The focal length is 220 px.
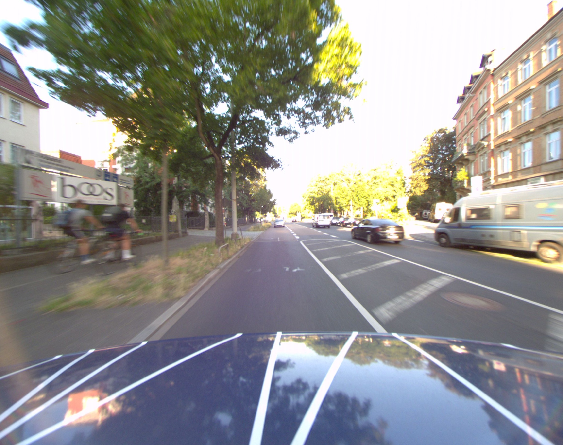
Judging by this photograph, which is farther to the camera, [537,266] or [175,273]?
[537,266]

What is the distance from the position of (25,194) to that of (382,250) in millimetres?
13392

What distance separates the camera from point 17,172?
750 centimetres

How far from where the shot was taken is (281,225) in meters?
37.1

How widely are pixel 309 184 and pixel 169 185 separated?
150 ft

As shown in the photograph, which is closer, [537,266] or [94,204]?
[537,266]

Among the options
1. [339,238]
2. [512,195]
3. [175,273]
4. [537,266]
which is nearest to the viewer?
[175,273]

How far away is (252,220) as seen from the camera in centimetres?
5693

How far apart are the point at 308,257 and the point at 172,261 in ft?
16.0

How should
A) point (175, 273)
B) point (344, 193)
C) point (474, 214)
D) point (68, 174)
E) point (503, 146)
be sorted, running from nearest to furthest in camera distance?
point (175, 273) → point (68, 174) → point (474, 214) → point (503, 146) → point (344, 193)

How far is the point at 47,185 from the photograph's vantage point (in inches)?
311

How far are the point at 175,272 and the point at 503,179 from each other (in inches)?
1171

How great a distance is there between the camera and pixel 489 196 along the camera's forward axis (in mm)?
8795

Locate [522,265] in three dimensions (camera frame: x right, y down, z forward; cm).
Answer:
(782, 138, 736)

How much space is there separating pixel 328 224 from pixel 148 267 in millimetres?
24375

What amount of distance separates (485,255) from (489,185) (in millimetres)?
20961

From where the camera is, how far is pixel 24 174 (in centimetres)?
719

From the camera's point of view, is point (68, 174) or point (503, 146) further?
point (503, 146)

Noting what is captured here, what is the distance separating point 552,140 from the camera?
1725cm

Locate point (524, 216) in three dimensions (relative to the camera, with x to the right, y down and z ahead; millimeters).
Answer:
(8162, -189, 7612)

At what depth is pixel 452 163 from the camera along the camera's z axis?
122 feet

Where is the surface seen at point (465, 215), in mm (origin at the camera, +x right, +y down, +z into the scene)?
(7972, -321, 9806)

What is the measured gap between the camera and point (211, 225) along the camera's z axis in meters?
25.3
